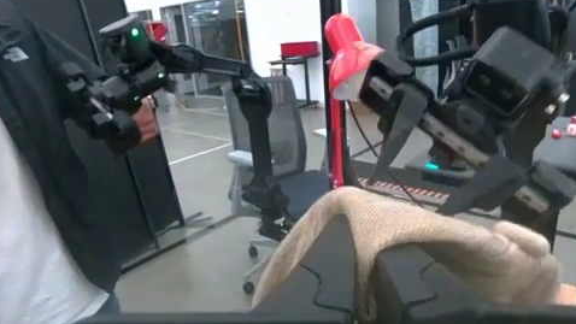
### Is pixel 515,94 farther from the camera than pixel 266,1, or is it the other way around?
pixel 266,1

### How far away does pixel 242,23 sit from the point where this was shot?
589.3cm

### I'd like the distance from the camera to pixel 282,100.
233.8cm

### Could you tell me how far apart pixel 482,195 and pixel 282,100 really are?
210.5cm

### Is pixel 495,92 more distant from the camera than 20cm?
yes

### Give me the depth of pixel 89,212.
81.4cm

